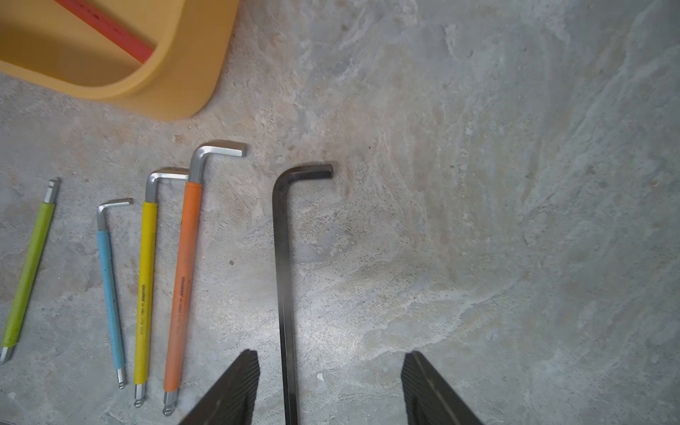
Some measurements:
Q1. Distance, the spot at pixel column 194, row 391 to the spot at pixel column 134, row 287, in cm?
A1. approximately 9.7 cm

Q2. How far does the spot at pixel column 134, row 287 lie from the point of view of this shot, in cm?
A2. approximately 20.2 cm

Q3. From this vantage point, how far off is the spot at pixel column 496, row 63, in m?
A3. approximately 0.178 m

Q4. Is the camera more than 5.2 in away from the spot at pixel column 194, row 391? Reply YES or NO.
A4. YES

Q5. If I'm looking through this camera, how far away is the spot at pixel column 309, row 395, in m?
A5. approximately 0.194 m

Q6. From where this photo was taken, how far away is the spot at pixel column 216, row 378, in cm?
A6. approximately 19.9 cm

